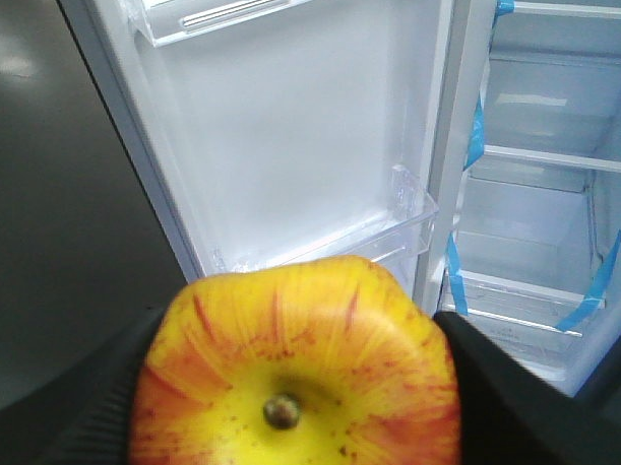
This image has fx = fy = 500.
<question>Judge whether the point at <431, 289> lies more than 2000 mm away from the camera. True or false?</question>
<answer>False</answer>
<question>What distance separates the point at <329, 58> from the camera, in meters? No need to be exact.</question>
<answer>Approx. 0.50 m</answer>
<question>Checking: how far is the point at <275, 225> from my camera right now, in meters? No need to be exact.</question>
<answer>Approx. 0.62 m</answer>
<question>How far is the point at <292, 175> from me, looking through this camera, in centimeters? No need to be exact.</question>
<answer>Approx. 58 cm</answer>
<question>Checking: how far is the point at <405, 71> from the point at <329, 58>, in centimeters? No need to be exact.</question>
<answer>Approx. 10 cm</answer>
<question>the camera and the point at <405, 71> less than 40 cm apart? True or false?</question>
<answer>False</answer>
